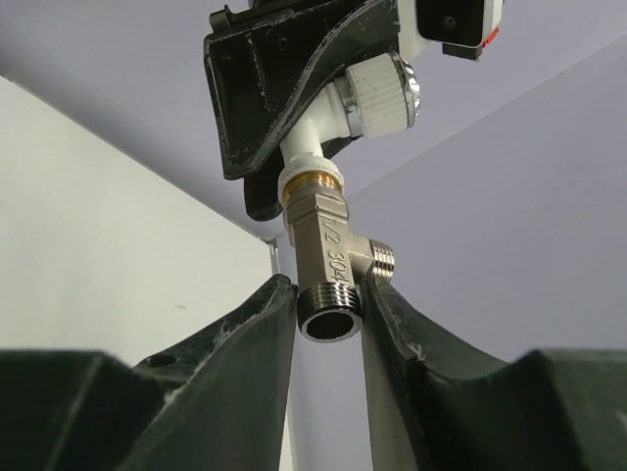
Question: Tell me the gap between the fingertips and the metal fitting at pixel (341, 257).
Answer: approx. 1.1 centimetres

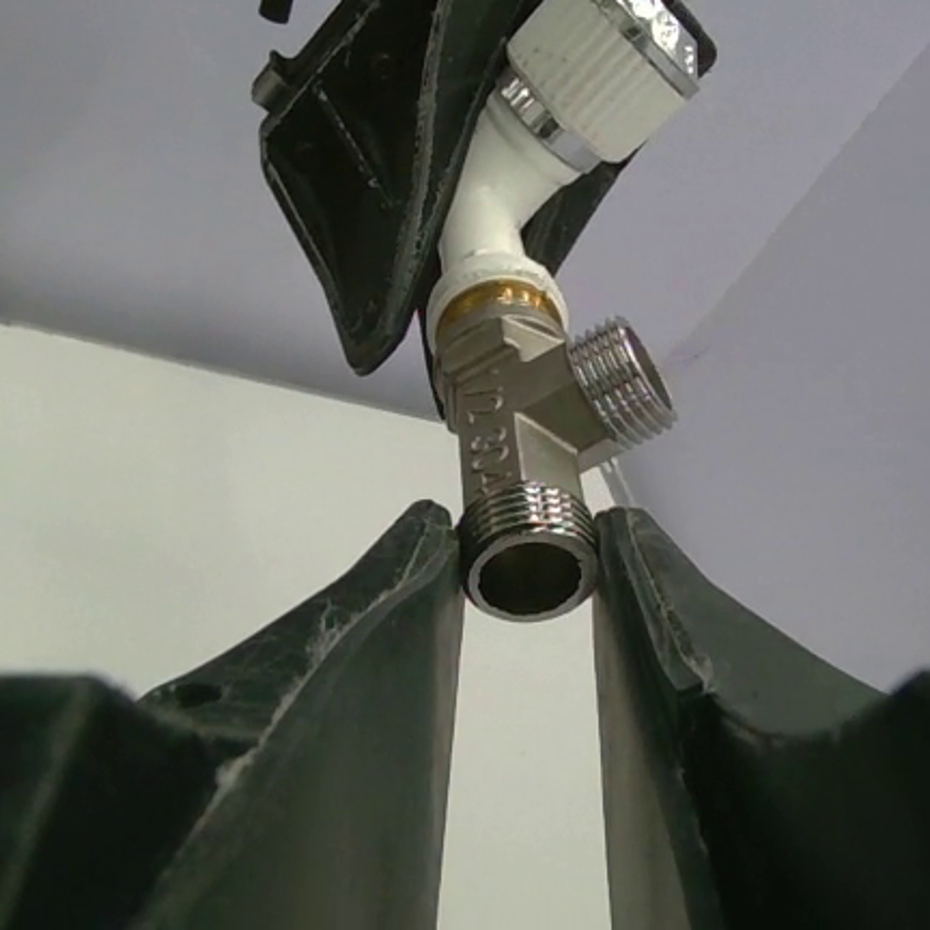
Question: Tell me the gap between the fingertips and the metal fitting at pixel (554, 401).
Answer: approx. 2.0 centimetres

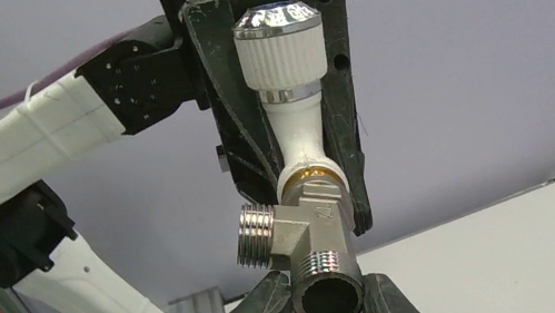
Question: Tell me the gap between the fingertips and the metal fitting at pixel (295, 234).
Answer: approx. 1.7 centimetres

